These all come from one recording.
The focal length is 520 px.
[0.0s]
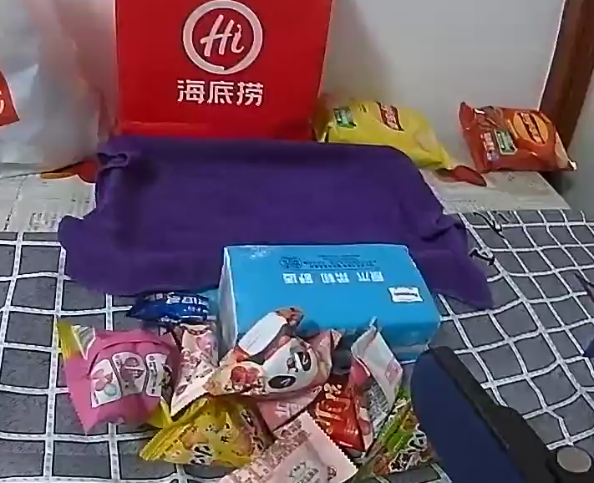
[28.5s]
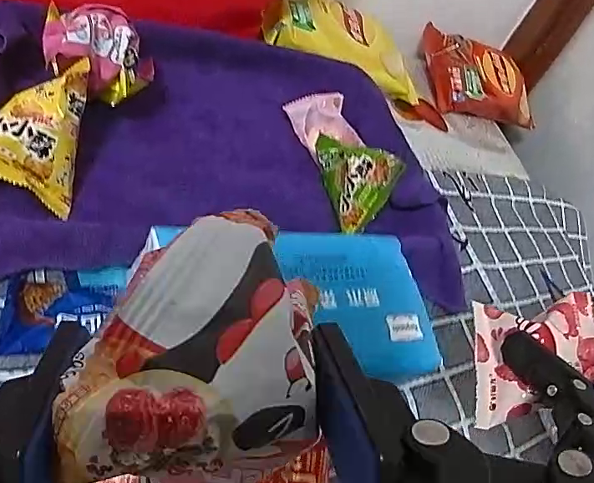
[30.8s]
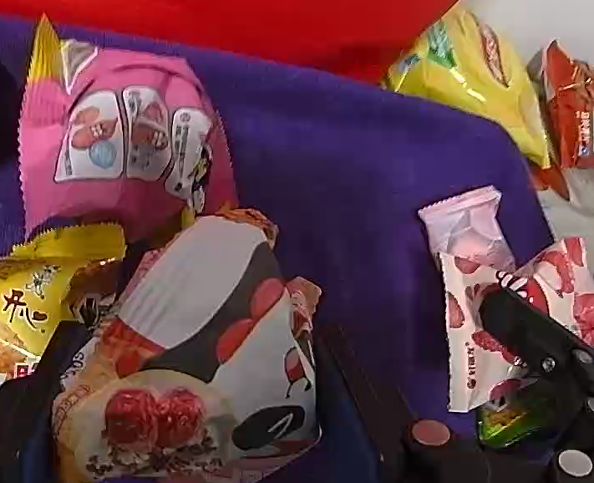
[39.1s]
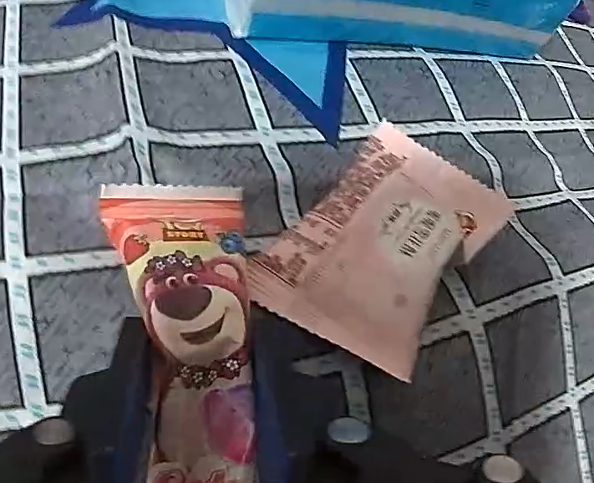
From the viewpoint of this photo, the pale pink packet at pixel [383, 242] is 13.3 cm away.
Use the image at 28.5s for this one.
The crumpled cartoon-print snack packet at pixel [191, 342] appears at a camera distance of 9.0 cm.
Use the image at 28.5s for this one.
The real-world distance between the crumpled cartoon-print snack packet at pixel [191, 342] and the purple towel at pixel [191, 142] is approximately 28.7 cm.
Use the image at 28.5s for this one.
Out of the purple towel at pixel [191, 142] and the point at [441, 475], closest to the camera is the point at [441, 475].
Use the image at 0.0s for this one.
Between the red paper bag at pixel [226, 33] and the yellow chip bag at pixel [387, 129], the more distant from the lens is the yellow chip bag.
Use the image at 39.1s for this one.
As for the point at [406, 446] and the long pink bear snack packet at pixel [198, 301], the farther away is the long pink bear snack packet at pixel [198, 301].
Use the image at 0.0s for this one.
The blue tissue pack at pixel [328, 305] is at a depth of 36.1 cm.
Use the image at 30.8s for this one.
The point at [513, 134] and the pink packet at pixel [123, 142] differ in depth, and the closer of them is the pink packet at pixel [123, 142].
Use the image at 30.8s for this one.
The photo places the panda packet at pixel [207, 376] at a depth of 9.0 cm.
